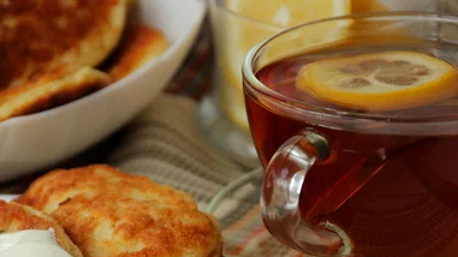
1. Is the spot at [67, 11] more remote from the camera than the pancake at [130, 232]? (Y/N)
Y
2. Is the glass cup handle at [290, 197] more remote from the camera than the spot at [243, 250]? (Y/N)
N
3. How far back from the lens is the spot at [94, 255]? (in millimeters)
550mm from the camera.
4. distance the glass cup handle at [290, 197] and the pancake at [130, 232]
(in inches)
Just about 2.7in.
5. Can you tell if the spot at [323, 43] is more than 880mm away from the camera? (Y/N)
N
